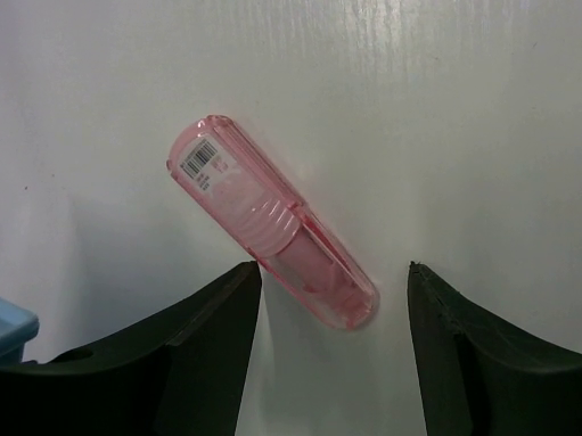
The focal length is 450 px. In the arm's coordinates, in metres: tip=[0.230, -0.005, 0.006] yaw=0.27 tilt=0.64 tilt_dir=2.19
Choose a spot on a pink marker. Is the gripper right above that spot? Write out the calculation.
Pink marker: at (215, 162)
Spot straight below the gripper: (332, 271)
Offset right in the image ≈ -0.040 m
Offset up in the image ≈ 0.037 m
Image right, in the arm's axes = (cos(yaw), sin(yaw)) = (cos(0.27), sin(0.27)) = (0.964, 0.267)
Image up, in the arm's axes = (-sin(yaw), cos(yaw)) = (-0.267, 0.964)
Move = offset right * image right + offset up * image up = -0.040 * (0.964, 0.267) + 0.037 * (-0.267, 0.964) = (-0.048, 0.025) m
Goal = tip + move = (0.230, -0.005) + (-0.048, 0.025) = (0.182, 0.020) m
Length of the move = sqrt((-0.048)^2 + 0.025^2) = 0.054 m
Lined up (within 0.02 m)? 0.054 >= 0.02, so no
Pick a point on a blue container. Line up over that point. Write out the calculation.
Blue container: at (10, 326)
Spot straight below the gripper: (332, 271)
Offset right in the image ≈ -0.040 m
Offset up in the image ≈ 0.017 m, after correcting for the viewing angle (in raw pixels, the point is below the landing spot)
Image right, in the arm's axes = (cos(yaw), sin(yaw)) = (cos(0.27), sin(0.27)) = (0.964, 0.267)
Image up, in the arm's axes = (-sin(yaw), cos(yaw)) = (-0.267, 0.964)
Move = offset right * image right + offset up * image up = -0.040 * (0.964, 0.267) + 0.017 * (-0.267, 0.964) = (-0.043, 0.006) m
Goal = tip + move = (0.230, -0.005) + (-0.043, 0.006) = (0.187, 0.001) m
Length of the move = sqrt((-0.043)^2 + 0.006^2) = 0.043 m
Lined up before the move (within 0.02 m)? 0.043 >= 0.02, so no
